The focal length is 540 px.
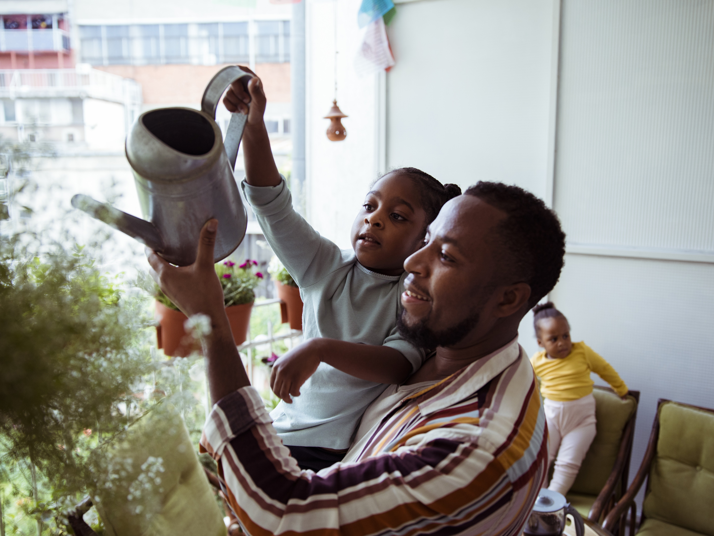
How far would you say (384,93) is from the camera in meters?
3.40

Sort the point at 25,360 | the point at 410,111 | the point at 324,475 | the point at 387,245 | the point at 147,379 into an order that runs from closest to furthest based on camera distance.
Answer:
the point at 25,360 < the point at 147,379 < the point at 324,475 < the point at 387,245 < the point at 410,111

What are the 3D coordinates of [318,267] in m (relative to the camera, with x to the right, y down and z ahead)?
(-0.08, 0.00, 1.12)

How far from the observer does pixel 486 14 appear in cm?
308

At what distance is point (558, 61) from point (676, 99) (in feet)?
2.03

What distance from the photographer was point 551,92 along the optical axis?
2893mm

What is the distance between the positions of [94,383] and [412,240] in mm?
674

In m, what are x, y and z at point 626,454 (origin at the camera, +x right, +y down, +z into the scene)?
(1.30, 0.90, 2.57)

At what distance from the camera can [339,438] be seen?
3.36 feet

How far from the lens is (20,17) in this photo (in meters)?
2.68

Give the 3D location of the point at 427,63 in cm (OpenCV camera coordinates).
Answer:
(43, -125, 328)

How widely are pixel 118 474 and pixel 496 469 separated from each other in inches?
18.5

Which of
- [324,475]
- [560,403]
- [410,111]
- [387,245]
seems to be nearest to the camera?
[324,475]

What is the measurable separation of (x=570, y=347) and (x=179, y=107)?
2554 mm

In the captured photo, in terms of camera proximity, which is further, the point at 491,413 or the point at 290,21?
the point at 290,21

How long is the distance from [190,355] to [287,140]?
357 cm

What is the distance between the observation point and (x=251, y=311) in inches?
96.5

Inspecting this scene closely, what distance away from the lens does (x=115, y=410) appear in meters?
0.60

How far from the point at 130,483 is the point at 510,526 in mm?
551

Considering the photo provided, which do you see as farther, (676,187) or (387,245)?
(676,187)

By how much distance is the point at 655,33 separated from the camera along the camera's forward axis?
2651mm

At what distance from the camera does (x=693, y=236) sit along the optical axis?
267cm

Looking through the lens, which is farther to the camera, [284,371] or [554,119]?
[554,119]
